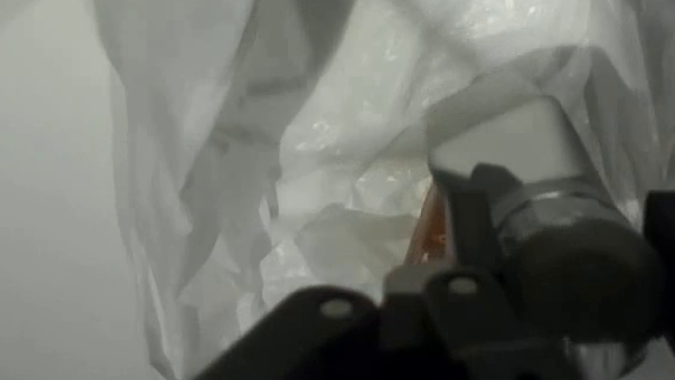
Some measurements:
i need the depth for the surface at (73,292)
A rough figure will do.
44 cm.
Please report the distance between the lens and the surface at (119,291). A rough figure will do.
43 cm.
The surface at (305,67) and the surface at (448,350): which of them is farther from the lens?
The surface at (305,67).
Tell me the distance from the camera to the surface at (47,212). A rough figure will do.
42 cm.
Give me the range from the camera to the surface at (552,350). A rough figure will do.
10 cm.
Can you estimate how far the surface at (47,212) is from the surface at (552,350)? A rough figure will do.
35 cm.
